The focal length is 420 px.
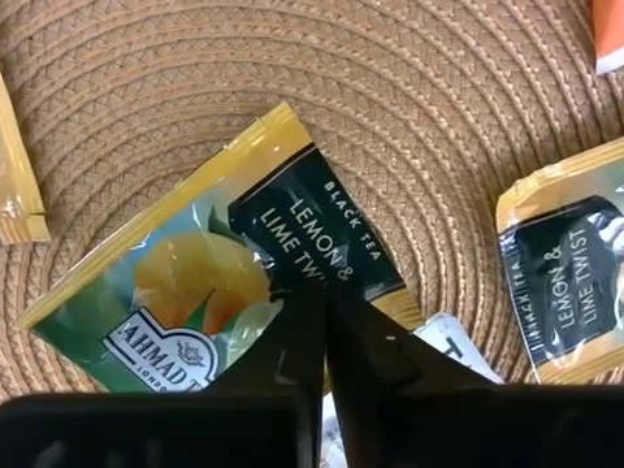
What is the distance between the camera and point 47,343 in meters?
0.103

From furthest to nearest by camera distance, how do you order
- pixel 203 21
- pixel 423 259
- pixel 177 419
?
pixel 423 259, pixel 203 21, pixel 177 419

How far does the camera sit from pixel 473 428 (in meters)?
0.039

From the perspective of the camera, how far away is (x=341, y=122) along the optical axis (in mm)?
108

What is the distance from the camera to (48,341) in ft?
0.336

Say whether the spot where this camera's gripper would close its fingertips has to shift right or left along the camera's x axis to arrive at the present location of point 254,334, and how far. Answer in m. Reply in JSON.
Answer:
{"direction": "left", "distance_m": 0.020}

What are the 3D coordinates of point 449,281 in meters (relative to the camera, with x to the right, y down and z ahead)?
(0.039, 0.013, 0.122)

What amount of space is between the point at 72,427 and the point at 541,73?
0.406 ft

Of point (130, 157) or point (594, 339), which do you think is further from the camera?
point (594, 339)

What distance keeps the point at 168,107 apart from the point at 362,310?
6.6 cm

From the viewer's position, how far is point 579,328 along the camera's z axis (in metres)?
0.122

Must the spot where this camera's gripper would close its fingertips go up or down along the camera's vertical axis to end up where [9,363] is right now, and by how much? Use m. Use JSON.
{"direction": "down", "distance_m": 0.018}

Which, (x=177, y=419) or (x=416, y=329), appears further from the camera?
(x=416, y=329)

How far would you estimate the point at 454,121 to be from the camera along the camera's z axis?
0.369 ft

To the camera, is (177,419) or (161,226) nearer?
(177,419)

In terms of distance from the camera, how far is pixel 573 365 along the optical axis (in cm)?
12.5

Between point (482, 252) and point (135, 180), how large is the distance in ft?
0.314

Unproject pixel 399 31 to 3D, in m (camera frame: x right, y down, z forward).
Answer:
(0.021, -0.050, 0.104)

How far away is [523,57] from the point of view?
0.357 feet

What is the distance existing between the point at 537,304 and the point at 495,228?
0.93 inches

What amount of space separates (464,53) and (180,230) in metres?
0.083

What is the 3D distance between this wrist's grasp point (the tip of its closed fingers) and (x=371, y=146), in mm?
42

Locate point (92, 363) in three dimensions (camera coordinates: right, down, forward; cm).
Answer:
(-5.6, 3.3, 10.5)

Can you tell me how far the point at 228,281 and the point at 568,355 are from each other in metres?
0.099

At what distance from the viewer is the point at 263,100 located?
104 millimetres

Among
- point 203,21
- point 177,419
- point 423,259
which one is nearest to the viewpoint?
point 177,419

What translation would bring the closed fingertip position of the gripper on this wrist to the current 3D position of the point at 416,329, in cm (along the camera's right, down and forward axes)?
(2.3, 0.7, 0.4)
